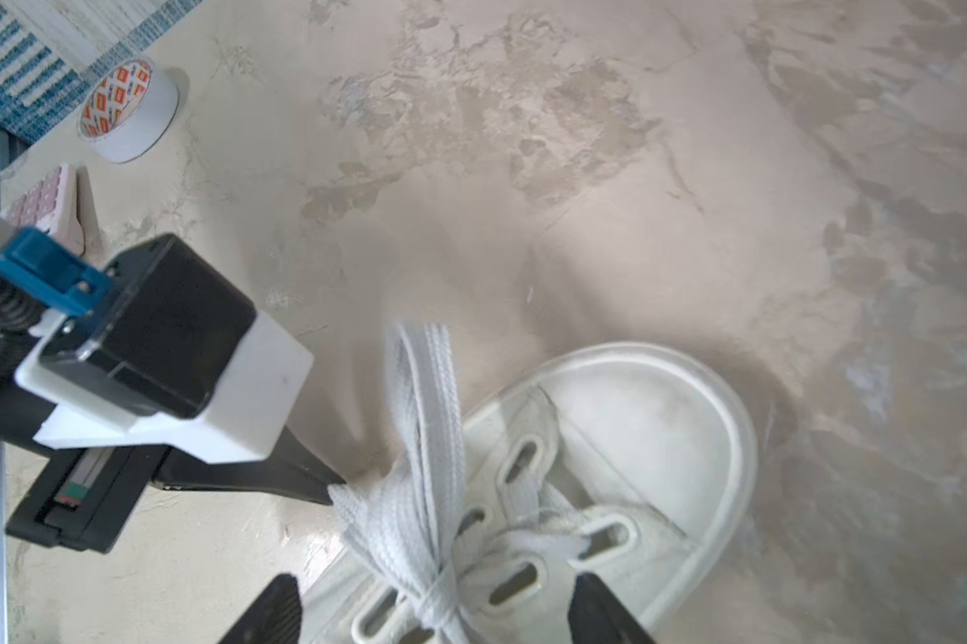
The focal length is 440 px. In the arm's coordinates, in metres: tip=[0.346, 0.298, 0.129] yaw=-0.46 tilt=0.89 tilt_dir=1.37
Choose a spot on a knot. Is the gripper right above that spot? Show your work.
Knot: at (435, 608)
Spot straight below the gripper: (479, 586)
Gap right in the picture ≈ -0.008 m
Gap up in the picture ≈ -0.004 m
Picture right, in the arm's axes = (cos(yaw), sin(yaw)) = (cos(-0.46), sin(-0.46)) = (0.896, -0.444)
Picture up, in the arm's axes = (-sin(yaw), cos(yaw)) = (0.444, 0.896)
Move = gap right * picture right + gap up * picture up = -0.008 * (0.896, -0.444) + (-0.004) * (0.444, 0.896) = (-0.009, 0.000) m
Target = tip + move = (0.346, 0.298) + (-0.009, 0.000) = (0.337, 0.298) m
Length of the move = sqrt((-0.009)^2 + 0.000^2) = 0.009 m
Lined up (within 0.02 m)? 0.009 < 0.02, so yes
